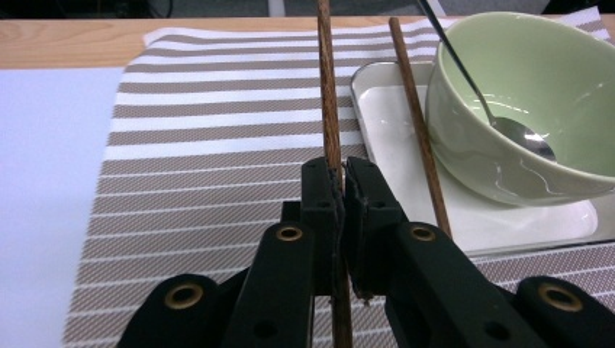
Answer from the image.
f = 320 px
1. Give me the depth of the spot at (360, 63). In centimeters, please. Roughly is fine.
26
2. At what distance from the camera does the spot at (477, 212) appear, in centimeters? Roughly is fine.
19
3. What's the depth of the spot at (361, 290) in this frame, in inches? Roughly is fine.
3
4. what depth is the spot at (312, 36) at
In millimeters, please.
285
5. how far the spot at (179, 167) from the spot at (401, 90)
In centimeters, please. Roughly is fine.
17
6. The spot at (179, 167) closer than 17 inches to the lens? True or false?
true
